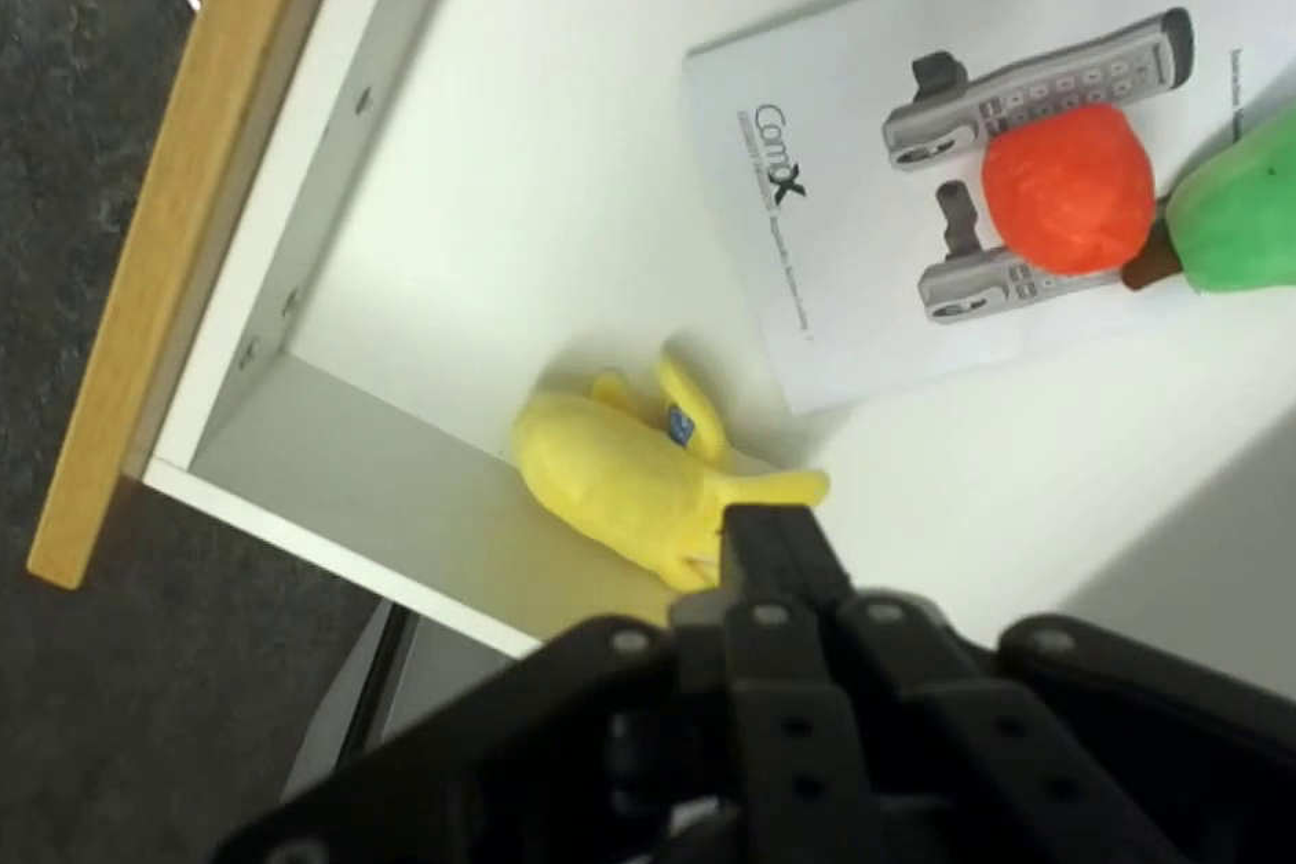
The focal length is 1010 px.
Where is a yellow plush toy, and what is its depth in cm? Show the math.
Location: (614, 473)
Opposite edges: (601, 543), (711, 403)
Size in pixels = √((711 - 601)² + (543 - 403)²) = 178 px
Real size ≈ 7.0 cm
Depth = focal length · real size / size in pixels = 1010 · 7.0 / 178 = 39.7 cm
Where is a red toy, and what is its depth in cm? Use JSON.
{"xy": [1068, 189], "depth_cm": 32.0}
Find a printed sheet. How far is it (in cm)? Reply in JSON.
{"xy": [792, 273], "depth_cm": 38.2}
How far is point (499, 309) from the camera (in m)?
0.410
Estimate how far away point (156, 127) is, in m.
1.177
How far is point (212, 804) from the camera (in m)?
1.864
